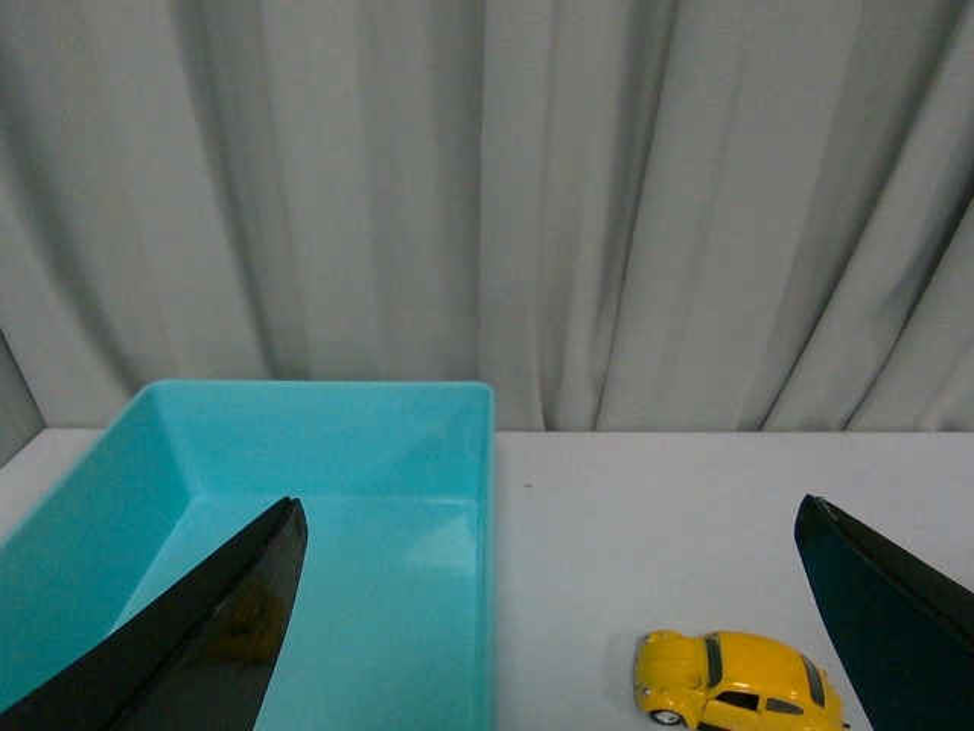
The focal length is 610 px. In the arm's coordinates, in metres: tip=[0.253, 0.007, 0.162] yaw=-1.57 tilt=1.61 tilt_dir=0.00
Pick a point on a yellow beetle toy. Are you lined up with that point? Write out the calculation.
Yellow beetle toy: pixel (741, 679)
Where the gripper would land if lowered straight down: below the image
Gap right in the image: about 0.125 m
Gap up in the image: about 0.117 m
Image right, in the arm's axes = (cos(yaw), sin(yaw)) = (cos(-1.57), sin(-1.57)) = (0.001, -1.000)
Image up, in the arm's axes = (-sin(yaw), cos(yaw)) = (1.000, 0.001)
Move = gap right * image right + gap up * image up = 0.125 * (0.001, -1.000) + 0.117 * (1.000, 0.001) = (0.117, -0.125) m
Target = tip + move = (0.253, 0.007) + (0.117, -0.125) = (0.370, -0.118) m
Distance to move = sqrt(0.117^2 + (-0.125)^2) = 0.171 m
Lined up (within 0.02 m)? 0.171 >= 0.02, so no
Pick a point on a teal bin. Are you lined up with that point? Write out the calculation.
Teal bin: pixel (487, 459)
Where the gripper would land if lowered straight down: below the image
Gap right in the image: about -0.003 m
Gap up in the image: about 0.223 m
Image right, in the arm's axes = (cos(yaw), sin(yaw)) = (cos(-1.57), sin(-1.57)) = (0.001, -1.000)
Image up, in the arm's axes = (-sin(yaw), cos(yaw)) = (1.000, 0.001)
Move = gap right * image right + gap up * image up = -0.003 * (0.001, -1.000) + 0.223 * (1.000, 0.001) = (0.223, 0.003) m
Target = tip + move = (0.253, 0.007) + (0.223, 0.003) = (0.476, 0.010) m
Distance to move = sqrt(0.223^2 + 0.003^2) = 0.223 m
Lined up (within 0.02 m)? 0.223 >= 0.02, so no
